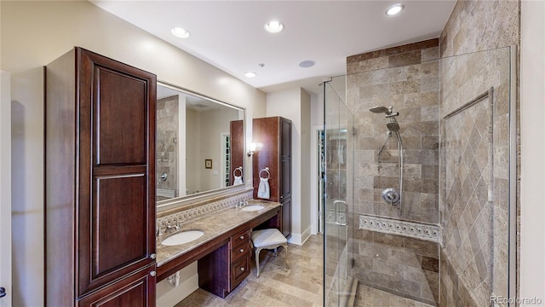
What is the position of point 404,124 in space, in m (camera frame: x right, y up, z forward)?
(1.44, 0.31, 2.21)

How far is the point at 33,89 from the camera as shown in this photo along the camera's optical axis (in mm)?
1279

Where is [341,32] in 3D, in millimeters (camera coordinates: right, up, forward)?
(665, 1169, 1953)

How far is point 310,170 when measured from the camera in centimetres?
407

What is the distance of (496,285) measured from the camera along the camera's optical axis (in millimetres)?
1086

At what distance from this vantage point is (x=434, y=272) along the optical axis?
2.08 m

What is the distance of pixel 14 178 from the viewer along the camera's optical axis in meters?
1.20

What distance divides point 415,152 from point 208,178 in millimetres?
2475

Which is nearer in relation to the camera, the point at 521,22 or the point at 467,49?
the point at 521,22

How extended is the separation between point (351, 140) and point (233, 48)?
173cm

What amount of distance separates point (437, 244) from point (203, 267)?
101 inches

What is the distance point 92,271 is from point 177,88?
5.92 ft

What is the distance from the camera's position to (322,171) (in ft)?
7.22

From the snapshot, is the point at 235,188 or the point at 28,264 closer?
the point at 28,264

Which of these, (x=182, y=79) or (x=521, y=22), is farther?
(x=182, y=79)

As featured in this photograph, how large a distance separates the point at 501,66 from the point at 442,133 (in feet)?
3.56

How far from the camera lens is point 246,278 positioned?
2596 mm

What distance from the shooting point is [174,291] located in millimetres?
2160

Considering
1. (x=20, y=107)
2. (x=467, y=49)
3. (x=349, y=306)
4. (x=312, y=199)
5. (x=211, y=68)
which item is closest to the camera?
(x=20, y=107)

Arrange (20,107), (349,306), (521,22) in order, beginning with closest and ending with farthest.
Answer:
(521,22) < (20,107) < (349,306)

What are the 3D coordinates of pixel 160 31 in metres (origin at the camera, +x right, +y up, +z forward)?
(-1.08, 1.17, 1.94)

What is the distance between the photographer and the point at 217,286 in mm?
2271

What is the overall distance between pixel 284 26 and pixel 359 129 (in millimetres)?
1399
